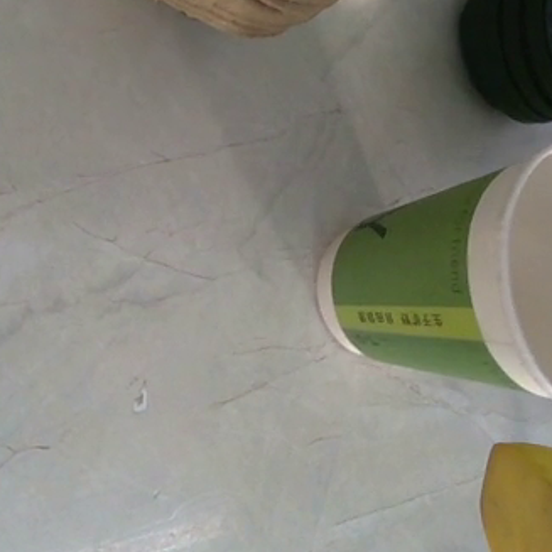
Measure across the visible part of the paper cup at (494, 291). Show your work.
Actual size ~ 7.5 cm
Endpoints: (472, 379), (529, 160)
Size in the image = sqrt((529 - 472)**2 + (379 - 160)**2) = 226 px
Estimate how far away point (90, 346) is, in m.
0.239
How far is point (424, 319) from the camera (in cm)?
23.1
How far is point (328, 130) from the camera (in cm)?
30.8
